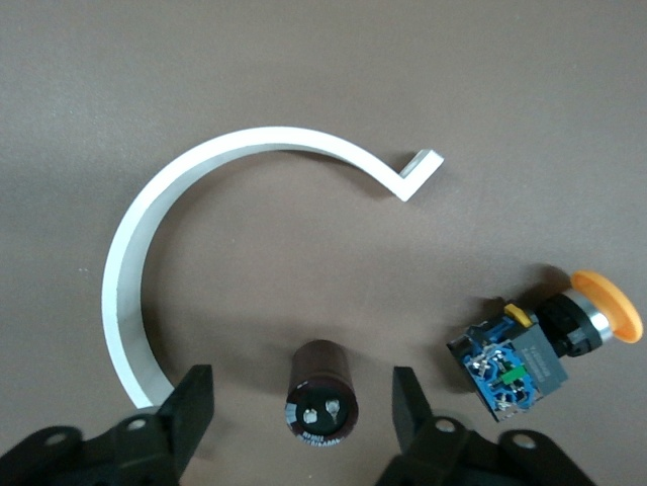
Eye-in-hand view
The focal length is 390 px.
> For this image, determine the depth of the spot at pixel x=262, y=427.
Looks like 7.9 inches.
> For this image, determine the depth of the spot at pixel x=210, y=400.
Looks like 6.1 inches.
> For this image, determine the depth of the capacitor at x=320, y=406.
Looks like 5.9 inches.
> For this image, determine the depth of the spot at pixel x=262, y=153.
Looks like 7.4 inches.
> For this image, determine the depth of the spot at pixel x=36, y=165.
Looks like 7.3 inches.
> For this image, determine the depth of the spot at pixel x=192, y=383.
Looks like 5.4 inches.
